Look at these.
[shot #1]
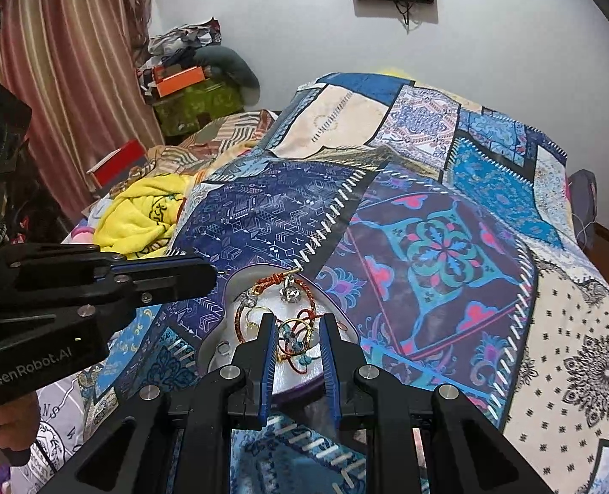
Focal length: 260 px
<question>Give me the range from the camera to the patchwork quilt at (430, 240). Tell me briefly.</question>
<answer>Its depth is about 21 cm.</answer>
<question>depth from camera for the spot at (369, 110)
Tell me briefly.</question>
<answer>55 cm, roughly.</answer>
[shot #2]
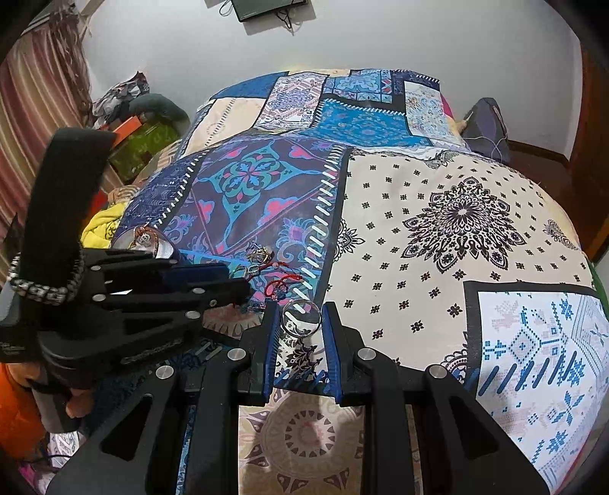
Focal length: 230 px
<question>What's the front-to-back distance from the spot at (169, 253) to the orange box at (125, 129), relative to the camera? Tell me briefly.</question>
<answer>I'd say 90 cm.</answer>
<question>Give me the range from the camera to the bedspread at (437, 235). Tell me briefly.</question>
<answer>About 14 cm from the camera.</answer>
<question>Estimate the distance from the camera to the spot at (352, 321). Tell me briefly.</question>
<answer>Around 14 cm.</answer>
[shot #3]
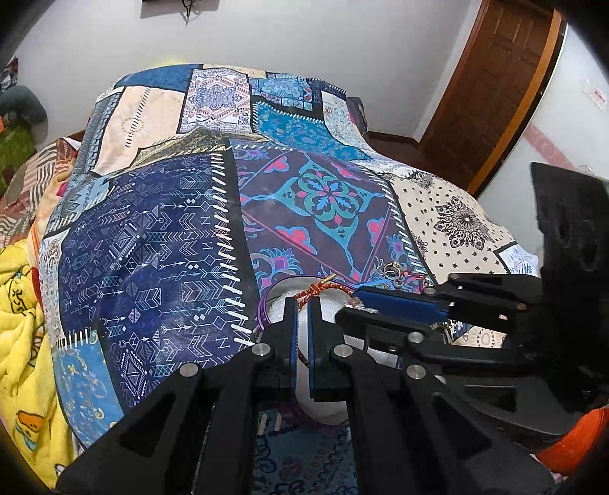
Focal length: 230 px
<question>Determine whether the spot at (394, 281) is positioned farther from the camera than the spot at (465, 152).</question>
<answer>no</answer>
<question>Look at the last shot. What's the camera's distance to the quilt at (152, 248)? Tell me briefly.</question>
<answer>About 16 cm.</answer>
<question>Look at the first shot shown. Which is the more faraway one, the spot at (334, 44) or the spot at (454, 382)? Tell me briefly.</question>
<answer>The spot at (334, 44) lies farther out.</answer>
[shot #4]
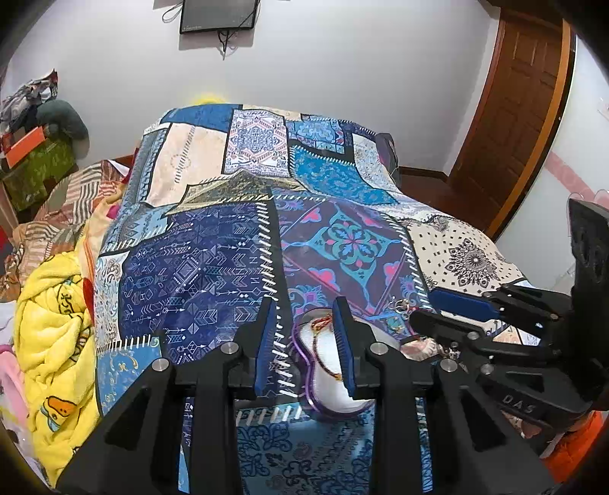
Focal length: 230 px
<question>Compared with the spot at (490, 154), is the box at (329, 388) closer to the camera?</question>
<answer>yes</answer>
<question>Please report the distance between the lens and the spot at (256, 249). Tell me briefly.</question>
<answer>Roughly 27 cm from the viewpoint.</answer>
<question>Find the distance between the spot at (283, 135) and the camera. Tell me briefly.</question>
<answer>The spot at (283, 135) sits about 62 cm away.</answer>
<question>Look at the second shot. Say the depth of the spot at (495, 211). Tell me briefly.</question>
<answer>Close to 13 cm.</answer>
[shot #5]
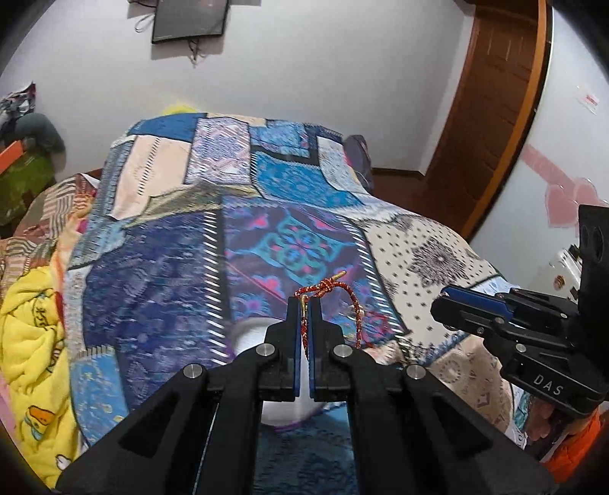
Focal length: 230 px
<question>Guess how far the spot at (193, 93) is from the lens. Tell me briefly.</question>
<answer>I'd estimate 101 cm.</answer>
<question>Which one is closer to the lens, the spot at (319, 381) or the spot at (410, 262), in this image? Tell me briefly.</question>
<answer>The spot at (319, 381) is closest.</answer>
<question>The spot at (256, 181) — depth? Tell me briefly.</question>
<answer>55 cm, roughly.</answer>
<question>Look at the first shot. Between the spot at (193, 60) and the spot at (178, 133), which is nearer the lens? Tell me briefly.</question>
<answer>the spot at (193, 60)</answer>
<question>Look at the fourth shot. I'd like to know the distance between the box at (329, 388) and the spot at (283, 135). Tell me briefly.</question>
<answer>They're about 64 cm apart.</answer>
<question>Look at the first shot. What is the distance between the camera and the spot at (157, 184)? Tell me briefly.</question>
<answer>Roughly 47 cm from the viewpoint.</answer>
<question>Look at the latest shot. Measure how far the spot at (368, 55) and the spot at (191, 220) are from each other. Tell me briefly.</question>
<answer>roughly 161 cm</answer>
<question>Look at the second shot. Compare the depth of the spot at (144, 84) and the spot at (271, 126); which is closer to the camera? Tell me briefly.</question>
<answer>Pretty sure it's the spot at (271, 126).</answer>
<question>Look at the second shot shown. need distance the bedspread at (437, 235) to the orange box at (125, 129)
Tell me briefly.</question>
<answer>Looks like 175 cm.</answer>
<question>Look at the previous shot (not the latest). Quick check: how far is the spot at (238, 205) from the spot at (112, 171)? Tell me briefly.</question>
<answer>The distance is about 73 cm.</answer>
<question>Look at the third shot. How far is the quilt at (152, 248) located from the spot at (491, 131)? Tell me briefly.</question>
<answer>Roughly 201 cm in a straight line.</answer>
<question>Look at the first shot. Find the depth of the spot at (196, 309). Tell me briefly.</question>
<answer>Looks like 20 cm.</answer>
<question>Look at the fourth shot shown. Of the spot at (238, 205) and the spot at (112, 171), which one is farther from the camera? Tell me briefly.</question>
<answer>The farther one is the spot at (112, 171).</answer>
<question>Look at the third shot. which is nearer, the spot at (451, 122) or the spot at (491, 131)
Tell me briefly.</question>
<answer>I'd say the spot at (491, 131).</answer>
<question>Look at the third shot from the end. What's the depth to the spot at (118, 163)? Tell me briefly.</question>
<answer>Around 28 cm.</answer>
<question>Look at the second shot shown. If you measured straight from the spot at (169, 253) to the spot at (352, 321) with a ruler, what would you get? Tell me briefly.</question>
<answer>My estimate is 17 cm.</answer>
